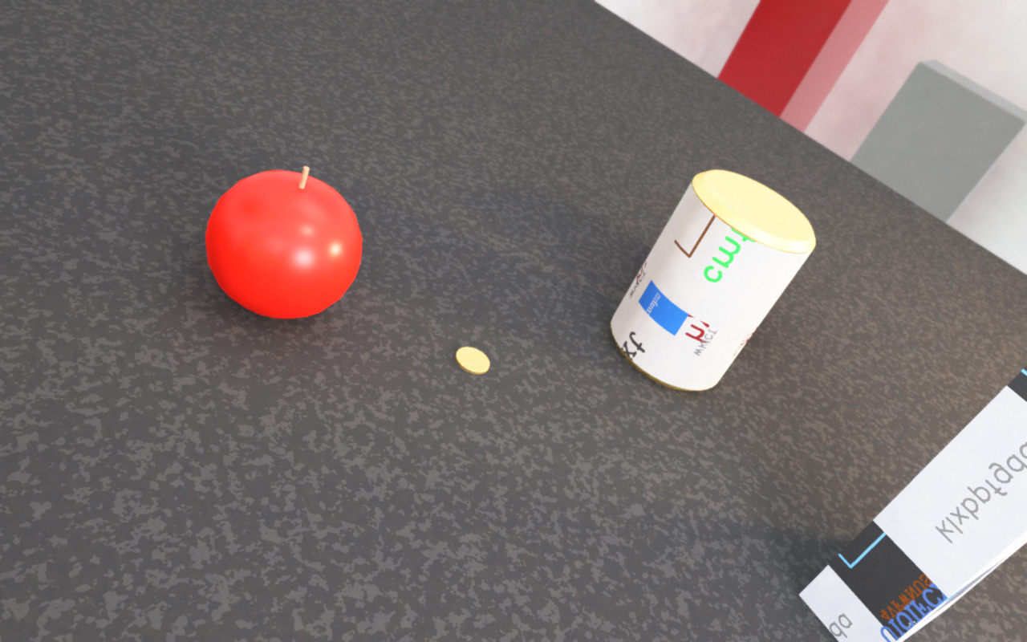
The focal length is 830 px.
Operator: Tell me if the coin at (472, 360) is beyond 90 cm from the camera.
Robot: no
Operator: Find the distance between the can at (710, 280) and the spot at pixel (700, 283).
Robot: Estimated: 0.6 cm.
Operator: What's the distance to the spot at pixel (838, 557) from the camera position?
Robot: The spot at pixel (838, 557) sits about 37.0 cm away.
